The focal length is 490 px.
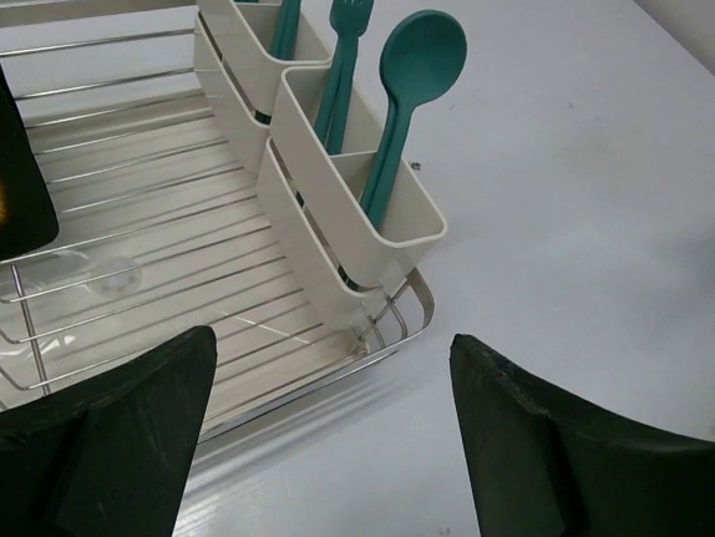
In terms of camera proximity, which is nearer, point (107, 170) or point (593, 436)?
point (593, 436)

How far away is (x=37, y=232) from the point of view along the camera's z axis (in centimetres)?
31.6

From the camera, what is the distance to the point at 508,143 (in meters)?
0.560

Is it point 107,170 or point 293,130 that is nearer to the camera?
point 293,130

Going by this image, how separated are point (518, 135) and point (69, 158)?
46.3 centimetres

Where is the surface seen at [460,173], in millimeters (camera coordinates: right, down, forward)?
(108, -99, 520)

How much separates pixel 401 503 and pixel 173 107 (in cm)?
40.4

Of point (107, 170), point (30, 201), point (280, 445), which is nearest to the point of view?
point (30, 201)

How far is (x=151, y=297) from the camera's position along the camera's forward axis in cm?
36.7

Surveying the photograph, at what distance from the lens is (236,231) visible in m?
0.413

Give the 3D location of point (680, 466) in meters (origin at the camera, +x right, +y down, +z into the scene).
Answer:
(0.030, 0.019, 0.045)

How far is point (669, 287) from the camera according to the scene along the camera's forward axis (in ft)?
1.652

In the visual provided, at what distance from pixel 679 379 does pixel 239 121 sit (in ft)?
1.455

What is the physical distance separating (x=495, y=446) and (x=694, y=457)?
6.1cm

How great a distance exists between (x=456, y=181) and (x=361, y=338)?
0.731ft

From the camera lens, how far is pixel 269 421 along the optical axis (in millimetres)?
354

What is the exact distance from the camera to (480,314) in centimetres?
43.8

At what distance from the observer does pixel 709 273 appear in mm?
524

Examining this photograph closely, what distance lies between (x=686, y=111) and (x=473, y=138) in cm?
34.2

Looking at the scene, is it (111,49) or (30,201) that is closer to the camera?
(30,201)

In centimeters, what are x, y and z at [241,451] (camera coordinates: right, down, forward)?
(-8.2, 12.9, 33.9)

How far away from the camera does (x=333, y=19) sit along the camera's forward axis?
10.74 inches

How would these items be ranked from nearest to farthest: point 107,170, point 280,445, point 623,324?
point 280,445 → point 107,170 → point 623,324
